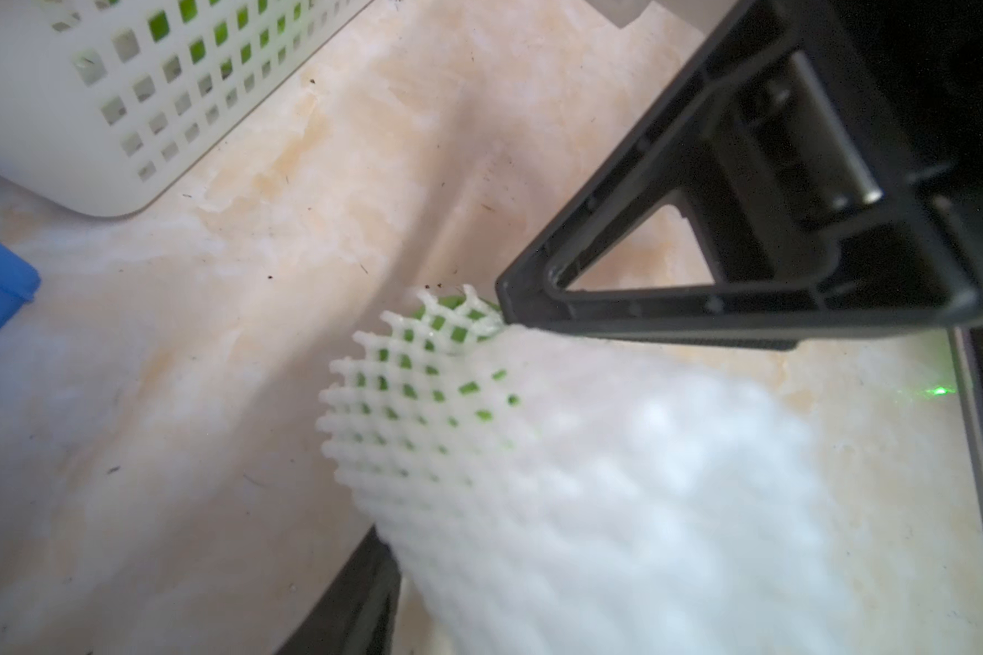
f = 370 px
Could you estimate how far the white basket seen at 95,87 is from the fingertips of the gripper? Use centimeters. Just the number.
14.6
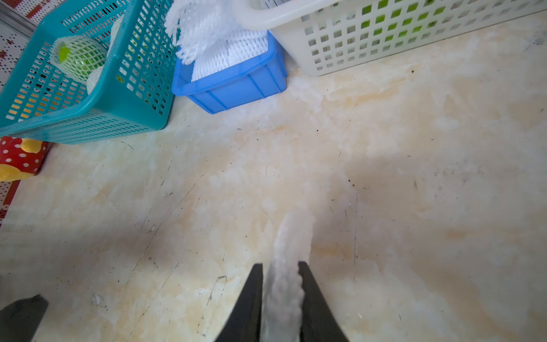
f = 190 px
Could you estimate how far the teal basket seen at 134,97 is from the fingertips of the gripper? Use centimeters. Just the number.
27.4
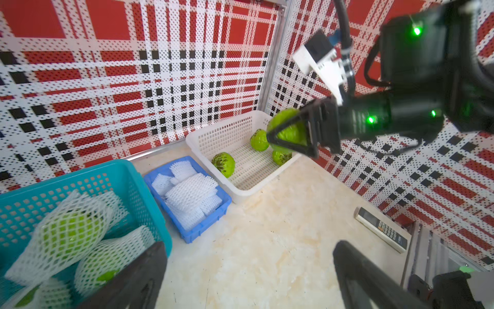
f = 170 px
Could you estimate how far the blue bin seen at 189,235 is from the fingertips of the gripper? Use centimeters. Just the number.
30.6
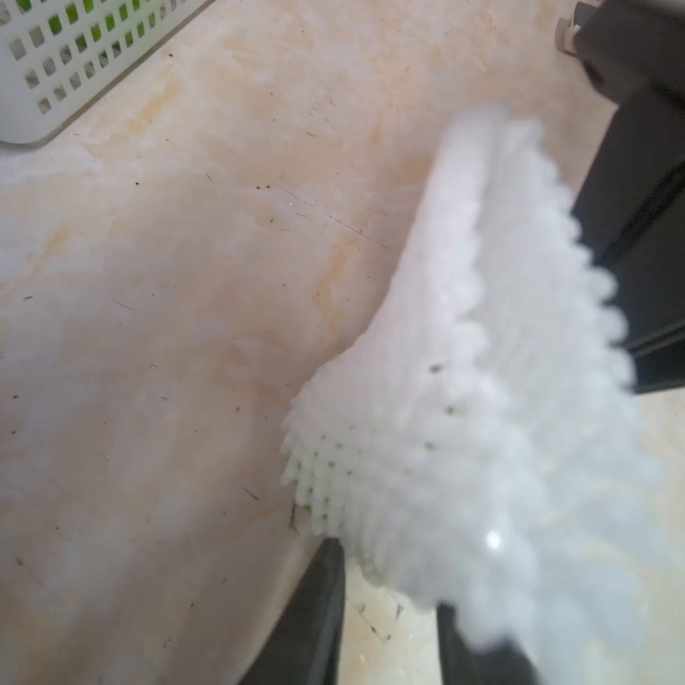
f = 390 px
Could you estimate how far the white basket seen at 7,63 is from the fingertips of the gripper? Use centimeters. Just the number.
23.9
